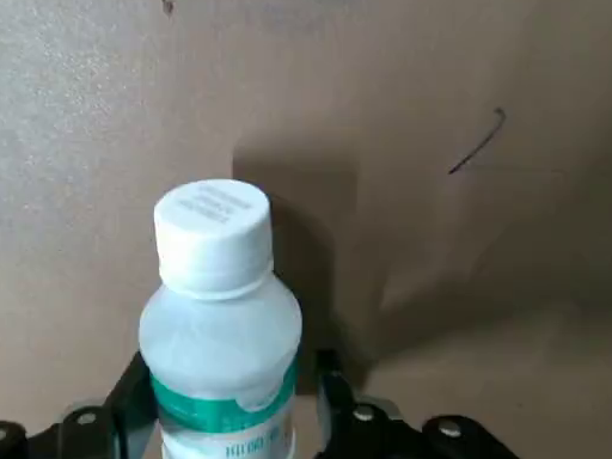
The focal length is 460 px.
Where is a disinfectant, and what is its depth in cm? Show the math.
Location: (220, 328)
Edge pixels: (139, 334), (300, 334)
Size in pixels = 300 - 139 = 161 px
True size ≈ 4.3 cm
Distance from the camera = focal length × true size / size in pixels = 460 × 4.3 / 161 = 12.3 cm
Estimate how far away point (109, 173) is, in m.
0.141
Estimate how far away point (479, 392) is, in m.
0.157
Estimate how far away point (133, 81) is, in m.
0.125
